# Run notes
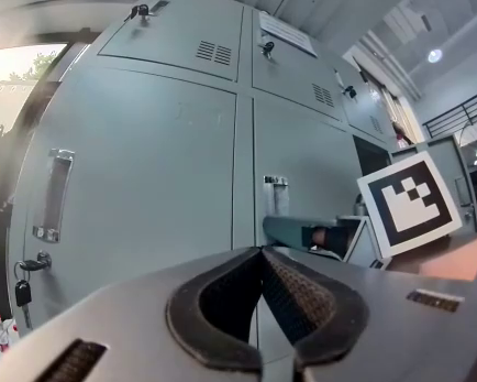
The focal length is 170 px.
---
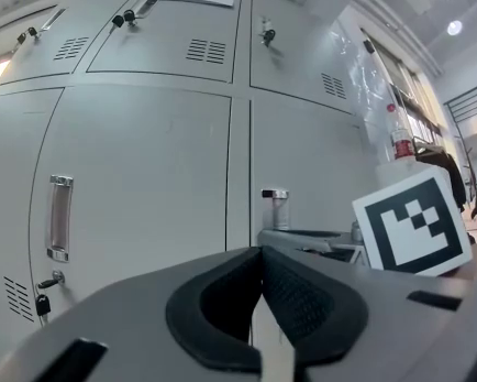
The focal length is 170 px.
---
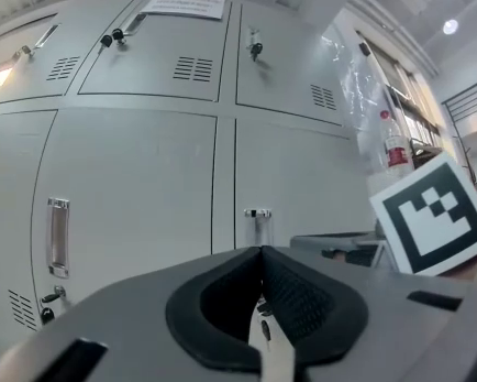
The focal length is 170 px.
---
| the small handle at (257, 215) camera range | 10 inches |
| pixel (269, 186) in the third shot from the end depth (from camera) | 9 inches |
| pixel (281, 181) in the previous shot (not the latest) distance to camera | 9 inches |
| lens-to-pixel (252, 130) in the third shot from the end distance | 10 inches |
